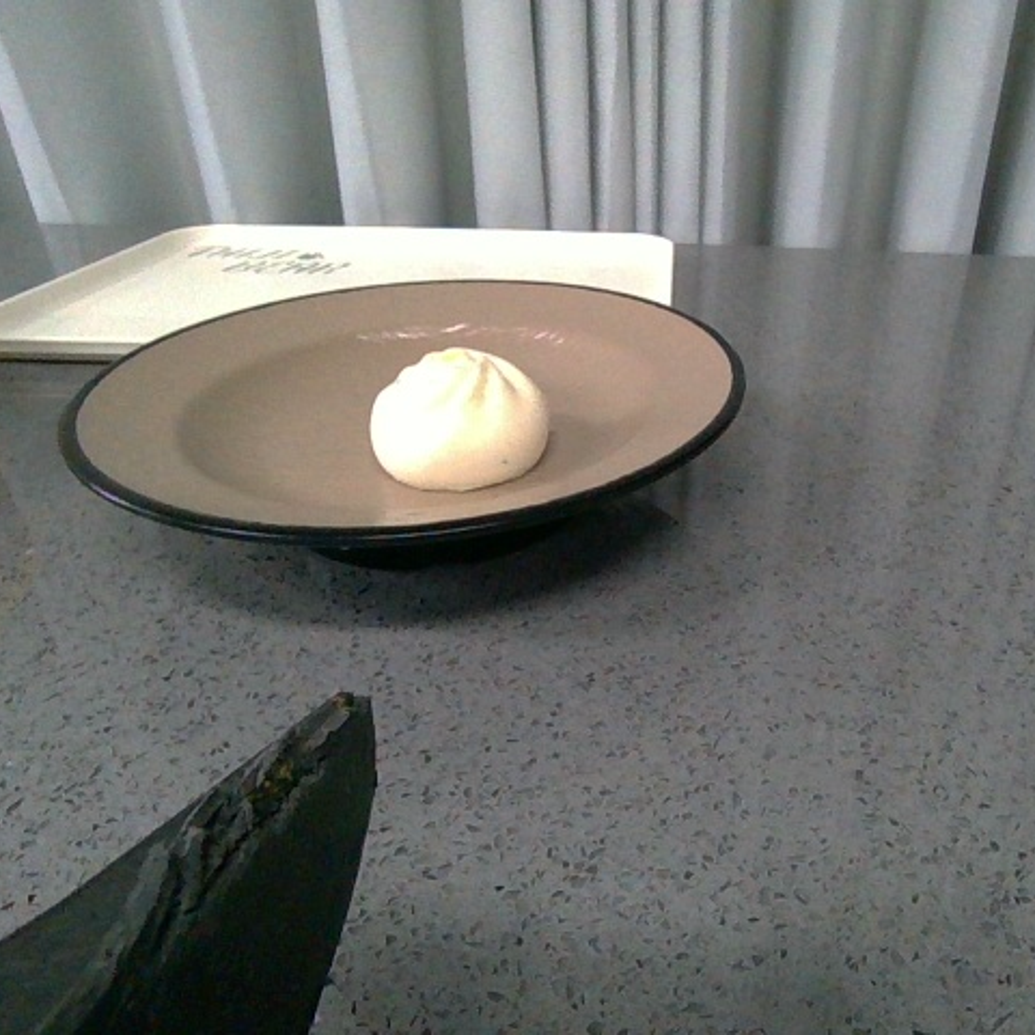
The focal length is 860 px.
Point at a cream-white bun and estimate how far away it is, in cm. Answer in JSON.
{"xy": [460, 421], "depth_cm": 27.1}
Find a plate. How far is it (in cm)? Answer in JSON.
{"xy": [227, 430], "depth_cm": 31.3}
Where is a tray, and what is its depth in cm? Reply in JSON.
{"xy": [192, 274], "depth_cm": 58.2}
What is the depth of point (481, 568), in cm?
27.6
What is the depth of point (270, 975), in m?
0.078
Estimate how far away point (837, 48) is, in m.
0.605
